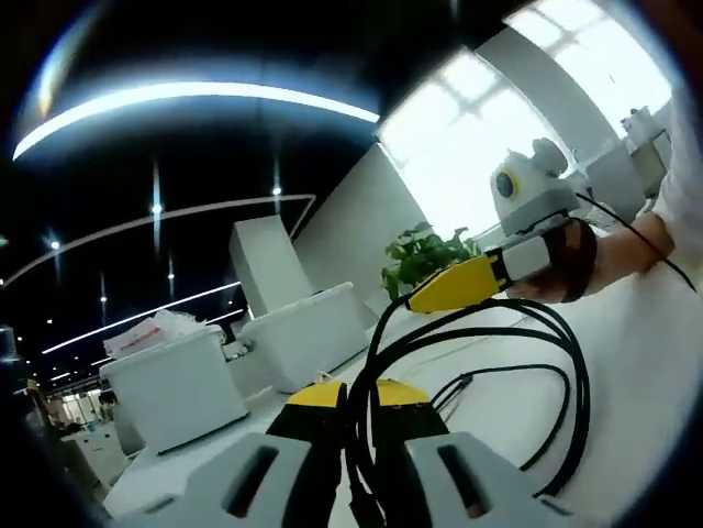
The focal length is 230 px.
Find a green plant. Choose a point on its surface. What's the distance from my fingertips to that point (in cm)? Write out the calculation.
Where the fingertips would meet: at (354, 357), depth ≈ 12.4 cm
Green plant: at (421, 253), depth ≈ 89.7 cm
Forward = object depth - fingertip depth = 89.7 - 12.4 = 77.3 cm
Right of the fingertips ≈ 24.8 cm
Down from the fingertips ≈ -10.8 cm
Straight-line distance = sqrt(forward^2 + right^2 + down^2) = sqrt(77.3^2 + 24.8^2 + (-10.8)^2) = 81.9 cm
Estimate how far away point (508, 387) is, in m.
0.186
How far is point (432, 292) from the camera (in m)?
0.129
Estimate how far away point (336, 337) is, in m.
0.724
